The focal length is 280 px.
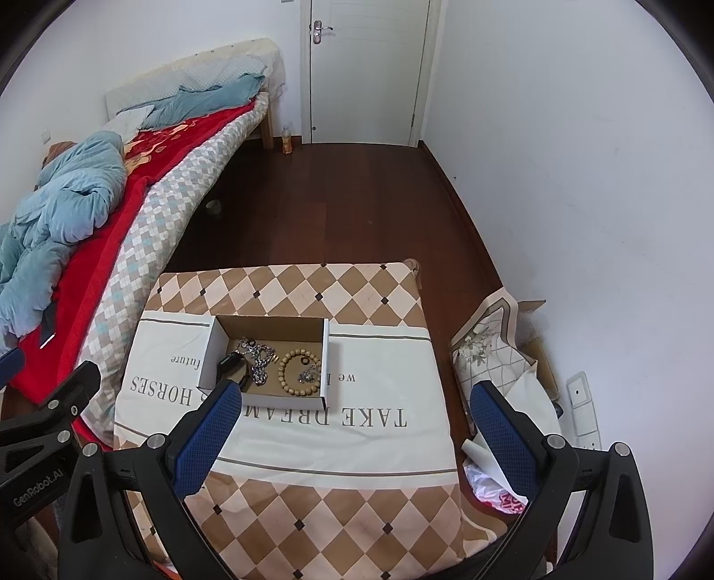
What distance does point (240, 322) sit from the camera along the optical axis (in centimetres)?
40.5

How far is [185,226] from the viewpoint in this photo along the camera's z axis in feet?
2.310

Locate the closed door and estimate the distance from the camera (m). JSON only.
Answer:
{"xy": [366, 67], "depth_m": 1.410}

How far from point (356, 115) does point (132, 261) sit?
190.0 centimetres

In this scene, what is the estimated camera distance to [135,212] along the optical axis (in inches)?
23.30

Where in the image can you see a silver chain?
(259,357)

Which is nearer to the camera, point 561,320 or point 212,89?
point 561,320

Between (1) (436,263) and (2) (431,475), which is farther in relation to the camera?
(1) (436,263)

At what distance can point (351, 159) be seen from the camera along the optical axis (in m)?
1.776

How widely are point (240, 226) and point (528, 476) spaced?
1.460 metres

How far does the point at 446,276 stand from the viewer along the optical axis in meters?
1.167

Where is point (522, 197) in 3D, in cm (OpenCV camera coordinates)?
(63.3, -40.2, 84.5)

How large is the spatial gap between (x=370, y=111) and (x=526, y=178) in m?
1.454

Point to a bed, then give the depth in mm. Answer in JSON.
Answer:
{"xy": [147, 214], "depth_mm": 608}

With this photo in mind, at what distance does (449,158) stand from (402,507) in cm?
176.6

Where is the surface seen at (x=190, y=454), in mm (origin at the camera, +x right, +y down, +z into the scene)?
(-49, 44, 61)

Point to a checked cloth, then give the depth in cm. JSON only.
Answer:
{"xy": [357, 499], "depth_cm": 31.0}

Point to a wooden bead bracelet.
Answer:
(294,370)

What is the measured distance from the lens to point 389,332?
0.470 m

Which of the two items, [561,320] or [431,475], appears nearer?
[431,475]

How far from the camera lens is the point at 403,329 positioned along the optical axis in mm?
474

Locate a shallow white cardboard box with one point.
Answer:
[328,357]

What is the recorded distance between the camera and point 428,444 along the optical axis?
14.21 inches
